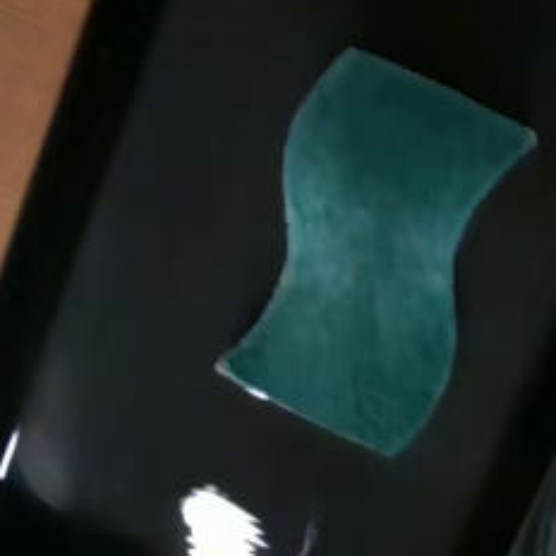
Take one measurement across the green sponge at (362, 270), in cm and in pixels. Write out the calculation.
Physical span ≈ 11.3 cm
Edge pixels: (309, 419), (431, 83)
Span in pixels = sqrt((431 - 309)^2 + (419 - 83)^2) = 357 px
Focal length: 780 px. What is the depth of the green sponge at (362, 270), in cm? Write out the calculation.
Depth = focal length * physical span / span in pixels = 780 * 11.3 / 357 = 24.7 cm
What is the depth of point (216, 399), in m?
0.291
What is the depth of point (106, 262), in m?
0.288
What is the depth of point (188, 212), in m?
0.283
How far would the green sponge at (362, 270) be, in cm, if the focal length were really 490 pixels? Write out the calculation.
Depth = focal length * physical span / span in pixels = 490 * 11.3 / 357 = 15.5 cm
